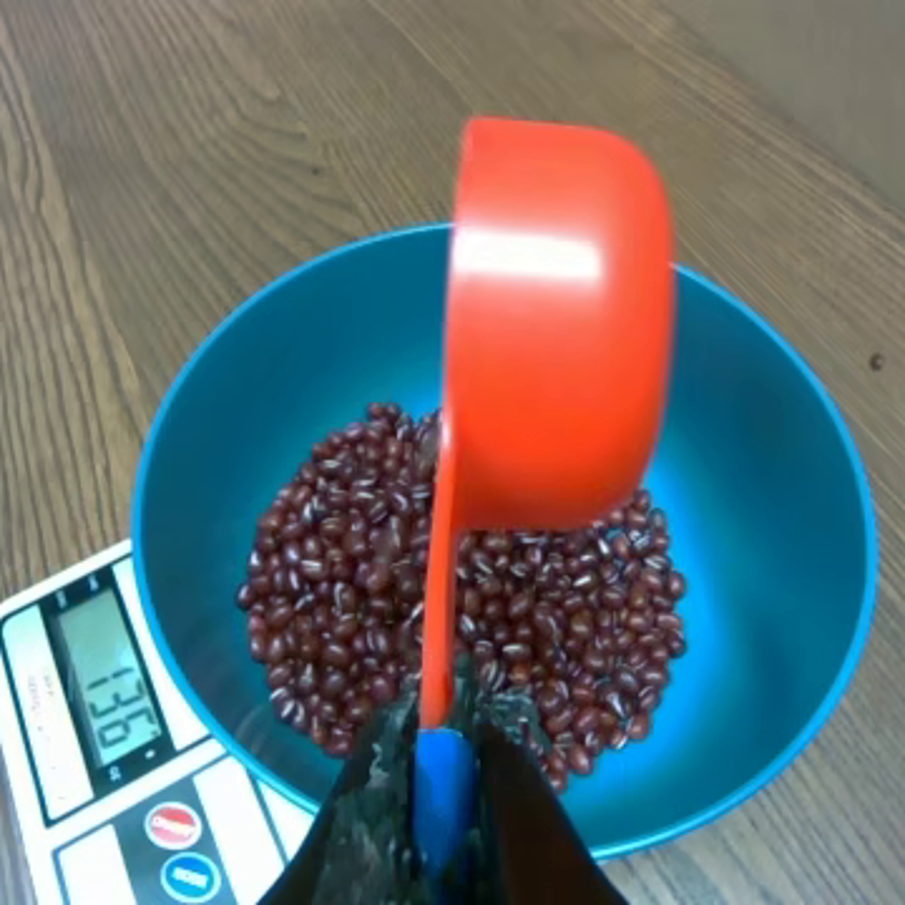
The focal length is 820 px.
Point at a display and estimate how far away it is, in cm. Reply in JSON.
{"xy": [116, 707], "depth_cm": 23.7}
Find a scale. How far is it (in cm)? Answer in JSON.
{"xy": [152, 820], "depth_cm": 21.9}
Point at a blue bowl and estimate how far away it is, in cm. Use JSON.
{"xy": [330, 343], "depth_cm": 24.1}
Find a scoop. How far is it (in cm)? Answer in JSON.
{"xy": [559, 300], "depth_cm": 10.2}
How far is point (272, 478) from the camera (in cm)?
23.7
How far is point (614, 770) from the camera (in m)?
0.206
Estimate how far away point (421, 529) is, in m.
0.228
